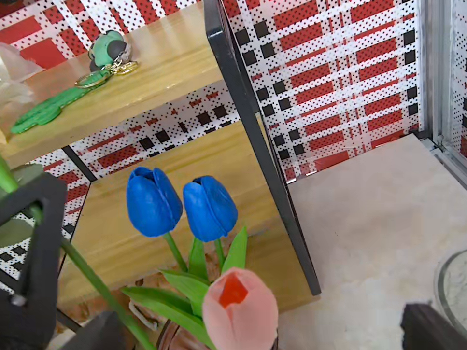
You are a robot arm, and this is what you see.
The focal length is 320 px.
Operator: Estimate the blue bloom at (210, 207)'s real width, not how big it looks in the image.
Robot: approximately 1.2 inches
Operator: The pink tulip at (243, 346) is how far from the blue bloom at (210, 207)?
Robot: approximately 3.7 inches
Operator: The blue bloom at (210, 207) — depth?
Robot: approximately 8.6 inches
